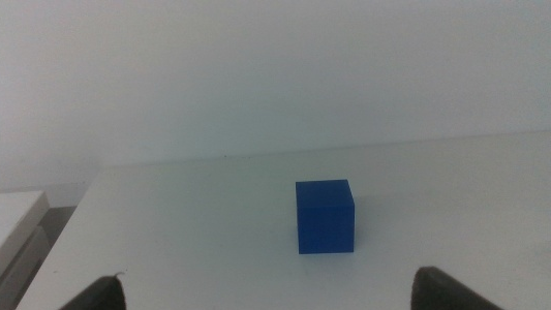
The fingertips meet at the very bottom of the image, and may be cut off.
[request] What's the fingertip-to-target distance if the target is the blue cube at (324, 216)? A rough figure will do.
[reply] About 29 centimeters straight-line.
